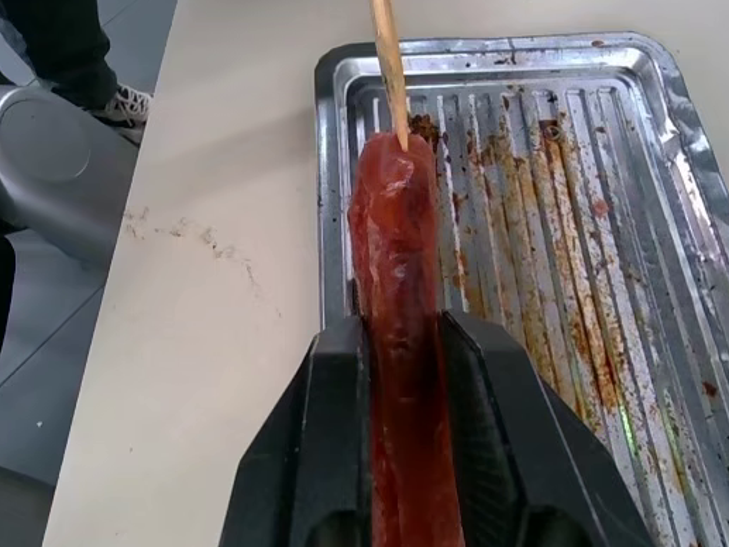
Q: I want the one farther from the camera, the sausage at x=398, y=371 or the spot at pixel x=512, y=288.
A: spot at pixel x=512, y=288
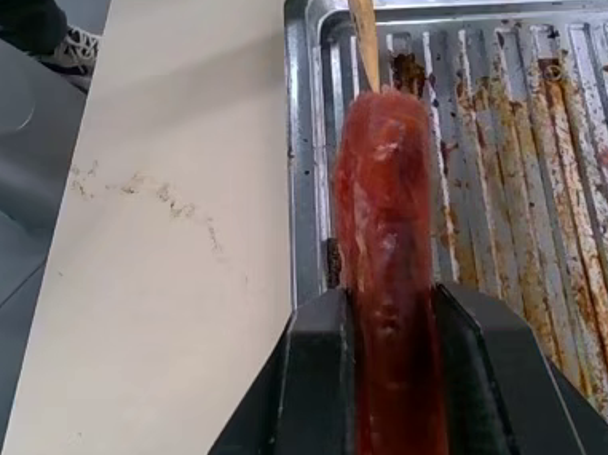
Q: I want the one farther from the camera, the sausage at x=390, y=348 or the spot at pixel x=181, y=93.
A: spot at pixel x=181, y=93
